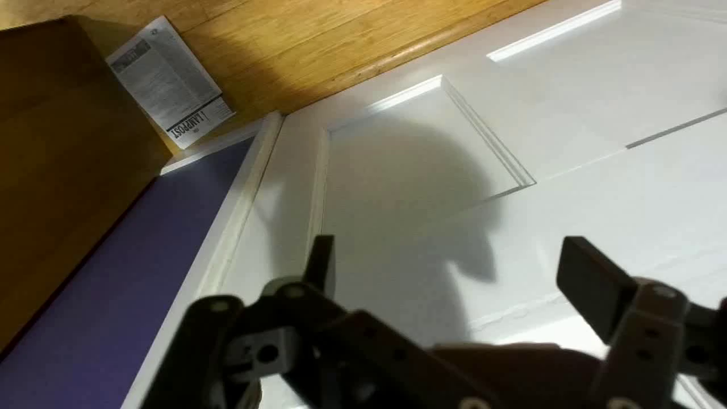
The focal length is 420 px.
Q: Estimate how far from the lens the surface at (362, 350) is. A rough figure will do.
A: approximately 86 mm
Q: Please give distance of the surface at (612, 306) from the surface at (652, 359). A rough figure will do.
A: approximately 47 mm
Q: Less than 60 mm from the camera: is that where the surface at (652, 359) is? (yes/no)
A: no
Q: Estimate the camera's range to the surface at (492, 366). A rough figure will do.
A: approximately 91 mm
